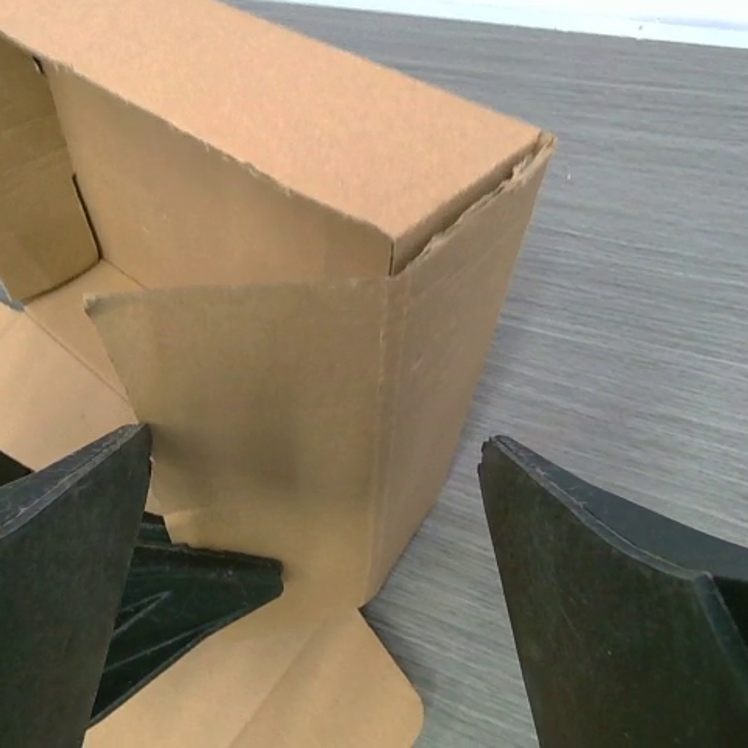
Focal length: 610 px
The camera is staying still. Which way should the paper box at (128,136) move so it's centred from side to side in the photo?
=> Right.
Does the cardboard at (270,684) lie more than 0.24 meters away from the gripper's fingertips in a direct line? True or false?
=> False.
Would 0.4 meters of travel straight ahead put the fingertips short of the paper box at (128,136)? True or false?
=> False.
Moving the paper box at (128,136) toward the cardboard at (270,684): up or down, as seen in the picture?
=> Down.
